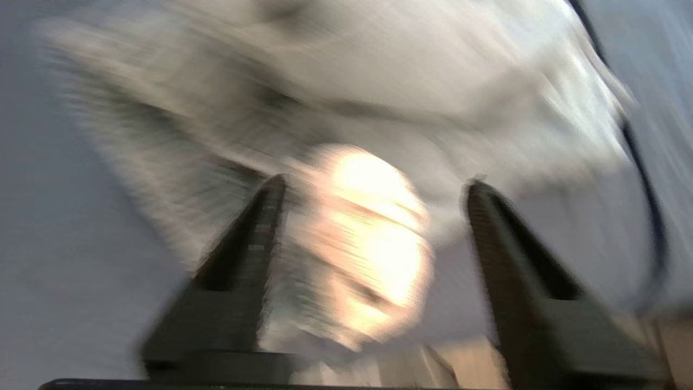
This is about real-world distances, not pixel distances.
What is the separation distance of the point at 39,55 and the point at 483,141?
1.028ft

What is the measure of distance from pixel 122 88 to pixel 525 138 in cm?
33.5

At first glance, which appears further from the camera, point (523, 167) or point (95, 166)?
point (523, 167)

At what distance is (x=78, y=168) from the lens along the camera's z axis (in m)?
0.180

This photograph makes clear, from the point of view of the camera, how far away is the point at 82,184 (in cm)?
18.0

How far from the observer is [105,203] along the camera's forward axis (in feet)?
0.602

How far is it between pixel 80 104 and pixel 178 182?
0.063 metres

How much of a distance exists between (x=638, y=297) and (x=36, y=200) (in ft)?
1.860

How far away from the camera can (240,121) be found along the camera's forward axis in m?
0.228

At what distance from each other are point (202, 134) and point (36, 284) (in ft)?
0.370

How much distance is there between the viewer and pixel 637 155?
444mm

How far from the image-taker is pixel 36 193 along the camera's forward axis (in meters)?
0.170

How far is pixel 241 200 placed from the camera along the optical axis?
22.0 cm

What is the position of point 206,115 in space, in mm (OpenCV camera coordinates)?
(-88, -53, 218)

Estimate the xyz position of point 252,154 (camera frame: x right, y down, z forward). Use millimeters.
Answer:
(-61, -30, 229)

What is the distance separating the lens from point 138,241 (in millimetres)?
188

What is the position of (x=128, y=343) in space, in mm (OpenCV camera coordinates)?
(-116, 76, 184)

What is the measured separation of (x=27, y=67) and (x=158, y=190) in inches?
3.40

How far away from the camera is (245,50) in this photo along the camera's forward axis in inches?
8.62

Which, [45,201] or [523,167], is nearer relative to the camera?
[45,201]
